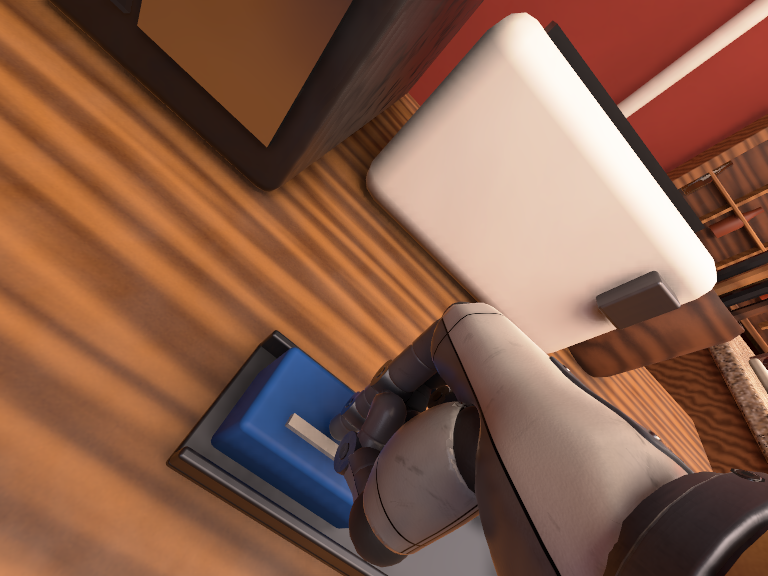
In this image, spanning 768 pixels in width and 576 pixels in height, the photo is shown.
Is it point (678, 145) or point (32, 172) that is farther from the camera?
point (678, 145)

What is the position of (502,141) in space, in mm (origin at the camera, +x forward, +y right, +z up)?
(317, 107, 132)

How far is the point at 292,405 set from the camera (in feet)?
0.585

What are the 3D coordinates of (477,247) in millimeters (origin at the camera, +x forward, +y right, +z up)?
(389, 104, 45)

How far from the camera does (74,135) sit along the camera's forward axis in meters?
0.226

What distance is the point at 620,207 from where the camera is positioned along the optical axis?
12.58 inches

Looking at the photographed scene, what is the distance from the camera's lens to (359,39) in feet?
0.683

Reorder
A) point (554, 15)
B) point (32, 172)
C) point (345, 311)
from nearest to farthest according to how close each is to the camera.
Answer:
point (32, 172) → point (345, 311) → point (554, 15)

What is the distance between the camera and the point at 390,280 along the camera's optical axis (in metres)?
0.365

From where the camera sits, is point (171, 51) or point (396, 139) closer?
point (171, 51)

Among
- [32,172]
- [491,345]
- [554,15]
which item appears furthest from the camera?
[554,15]

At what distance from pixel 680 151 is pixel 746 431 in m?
1.286

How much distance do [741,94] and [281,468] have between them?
2129 millimetres

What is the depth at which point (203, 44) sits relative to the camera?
9.10 inches

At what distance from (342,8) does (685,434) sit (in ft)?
3.354

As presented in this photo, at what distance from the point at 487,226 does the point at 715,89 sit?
179.6 cm

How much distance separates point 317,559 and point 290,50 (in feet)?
0.990

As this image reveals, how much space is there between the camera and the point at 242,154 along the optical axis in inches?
10.99

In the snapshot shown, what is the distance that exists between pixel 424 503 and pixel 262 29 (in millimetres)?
261

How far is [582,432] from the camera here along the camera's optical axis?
2.79 inches

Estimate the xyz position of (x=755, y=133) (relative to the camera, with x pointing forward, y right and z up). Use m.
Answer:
(1.372, 1.452, 0.604)

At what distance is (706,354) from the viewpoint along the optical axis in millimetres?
1070

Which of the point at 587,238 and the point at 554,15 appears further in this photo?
the point at 554,15
